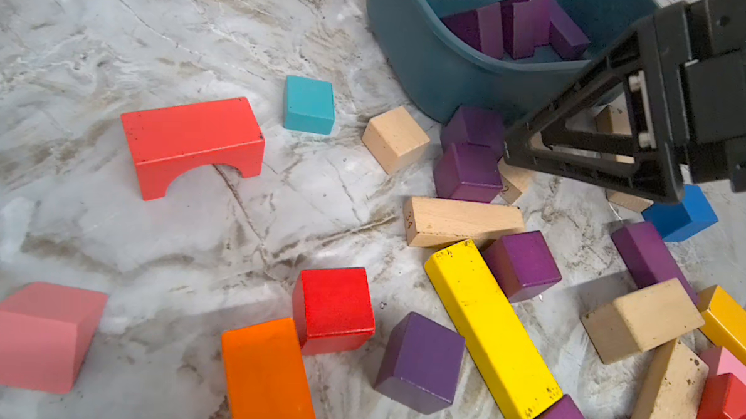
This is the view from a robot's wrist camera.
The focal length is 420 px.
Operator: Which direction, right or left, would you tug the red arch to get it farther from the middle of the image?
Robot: left
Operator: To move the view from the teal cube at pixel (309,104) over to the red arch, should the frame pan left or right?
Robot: left
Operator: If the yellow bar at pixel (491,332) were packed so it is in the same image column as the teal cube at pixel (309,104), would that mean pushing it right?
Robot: no
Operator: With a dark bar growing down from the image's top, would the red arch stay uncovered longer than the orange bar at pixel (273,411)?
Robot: no
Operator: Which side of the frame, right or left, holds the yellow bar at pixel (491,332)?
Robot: right
